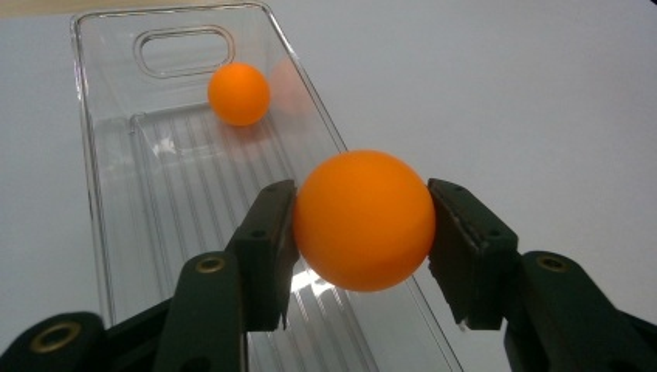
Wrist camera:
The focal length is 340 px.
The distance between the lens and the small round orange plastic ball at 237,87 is 20.7 centimetres.
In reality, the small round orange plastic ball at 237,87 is 3.7 centimetres wide.
